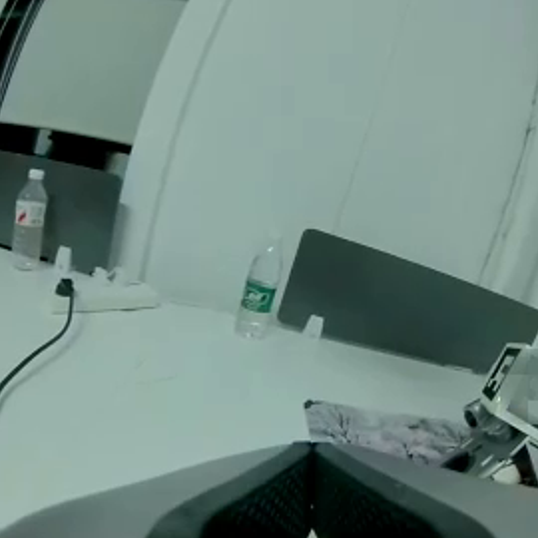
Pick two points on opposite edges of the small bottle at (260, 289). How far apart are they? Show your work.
Real span ≈ 20.6 cm
Opposite edges: (249, 335), (274, 236)
Apparent span = sqrt((274 - 249)^2 + (335 - 236)^2) = 102 px
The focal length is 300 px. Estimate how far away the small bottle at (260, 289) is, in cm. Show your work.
Distance from the camera = focal length * real span / apparent span = 300 * 20.6 / 102 = 60.6 cm
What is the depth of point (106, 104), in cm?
75.4
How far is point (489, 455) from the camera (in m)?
0.210
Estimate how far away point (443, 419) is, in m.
0.517
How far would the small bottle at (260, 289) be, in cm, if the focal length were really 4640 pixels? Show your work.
Distance from the camera = focal length * real span / apparent span = 4640 * 20.6 / 102 = 937.1 cm
